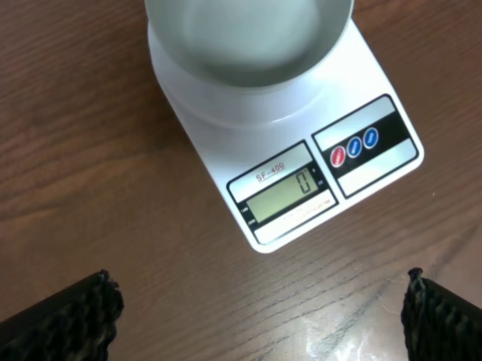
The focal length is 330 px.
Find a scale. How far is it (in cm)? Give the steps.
Pixel: (307, 141)
Edges: (195, 148), (369, 50)
Apparent span = sqrt((369 - 195)^2 + (148 - 50)^2) = 200 px
Real span ≈ 15.1 cm
Depth = focal length * real span / apparent span = 330 * 15.1 / 200 = 24.9 cm
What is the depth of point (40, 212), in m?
0.258
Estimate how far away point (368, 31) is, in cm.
27.1
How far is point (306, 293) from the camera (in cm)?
25.7
